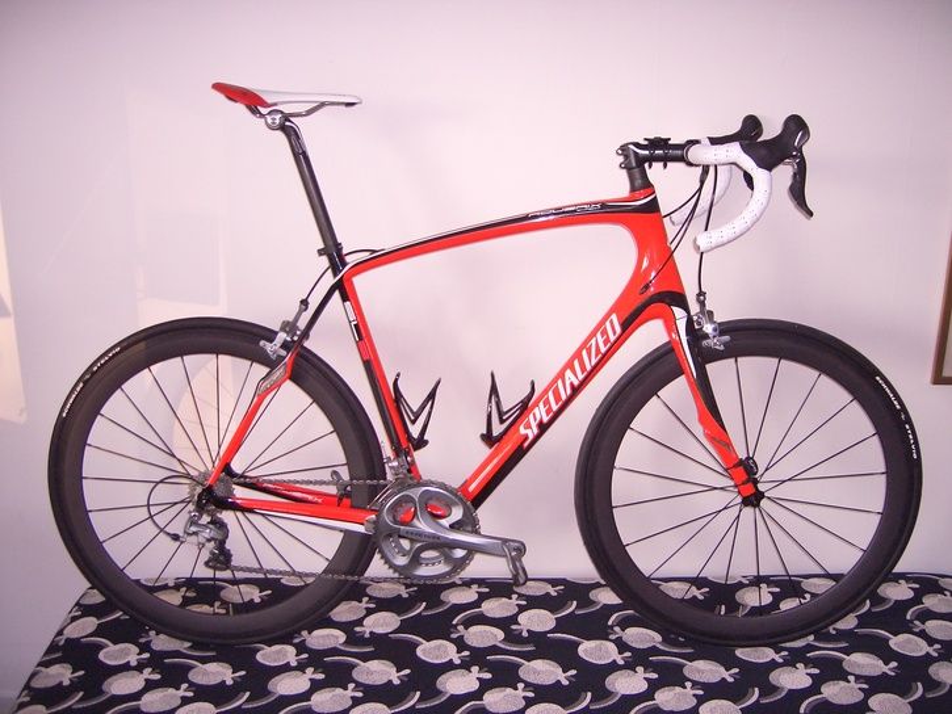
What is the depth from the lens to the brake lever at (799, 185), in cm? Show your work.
Opposite edges: (799, 152), (808, 219)
Actual span across the line of sight ≈ 10.9 cm
Span in pixels = sqrt((808 - 799)^2 + (219 - 152)^2) = 68 px
Focal length ≈ 1070 px
Distance = focal length * actual span / span in pixels = 1070 * 10.9 / 68 = 171.5 cm
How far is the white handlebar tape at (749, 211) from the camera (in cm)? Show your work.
Opposite edges: (705, 144), (705, 253)
Actual span across the line of sight ≈ 18.6 cm
Span in pixels = 253 - 144 = 109 px
Distance = focal length * actual span / span in pixels = 1070 * 18.6 / 109 = 182.6 cm
